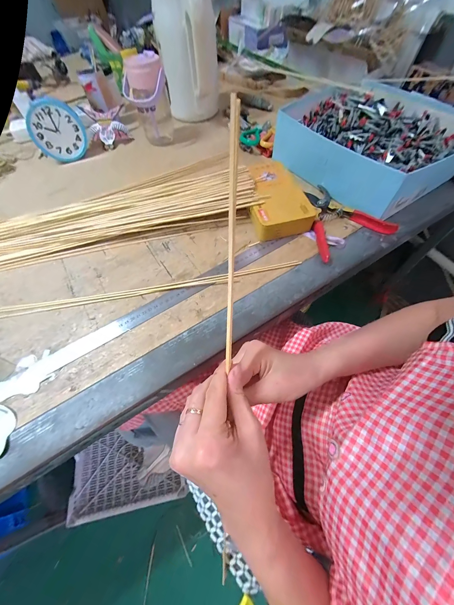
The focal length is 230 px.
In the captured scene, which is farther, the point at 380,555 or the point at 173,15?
the point at 173,15

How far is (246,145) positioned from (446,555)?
2.294 feet

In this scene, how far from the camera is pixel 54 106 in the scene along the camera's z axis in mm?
516

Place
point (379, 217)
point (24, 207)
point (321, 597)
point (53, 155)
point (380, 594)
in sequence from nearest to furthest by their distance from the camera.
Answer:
point (380, 594) < point (321, 597) < point (379, 217) < point (24, 207) < point (53, 155)

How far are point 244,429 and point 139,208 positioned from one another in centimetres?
43.9

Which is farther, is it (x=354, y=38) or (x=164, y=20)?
(x=354, y=38)

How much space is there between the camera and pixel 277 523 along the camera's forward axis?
18.4cm

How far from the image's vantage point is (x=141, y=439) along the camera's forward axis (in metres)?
0.56

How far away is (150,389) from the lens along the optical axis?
0.31 meters

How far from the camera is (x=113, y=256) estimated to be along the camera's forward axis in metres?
0.43

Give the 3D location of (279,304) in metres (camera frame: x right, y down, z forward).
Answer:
(0.083, 0.002, 0.361)

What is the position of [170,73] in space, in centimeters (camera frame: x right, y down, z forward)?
(-14.7, -59.1, 59.1)

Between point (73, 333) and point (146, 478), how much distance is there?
561mm

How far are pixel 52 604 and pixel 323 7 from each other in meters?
1.99

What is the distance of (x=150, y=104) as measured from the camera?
0.52m

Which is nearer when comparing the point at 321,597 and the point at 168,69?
the point at 321,597

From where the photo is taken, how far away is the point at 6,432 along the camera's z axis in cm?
28.9

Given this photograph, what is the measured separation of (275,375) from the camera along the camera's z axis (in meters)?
0.24

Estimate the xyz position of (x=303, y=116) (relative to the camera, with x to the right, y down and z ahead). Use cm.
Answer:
(18.1, -44.0, 54.2)

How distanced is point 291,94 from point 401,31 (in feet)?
0.96

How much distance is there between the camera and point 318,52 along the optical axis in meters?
0.66

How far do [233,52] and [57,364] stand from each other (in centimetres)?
116.1

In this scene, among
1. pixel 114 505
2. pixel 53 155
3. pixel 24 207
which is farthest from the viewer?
pixel 114 505
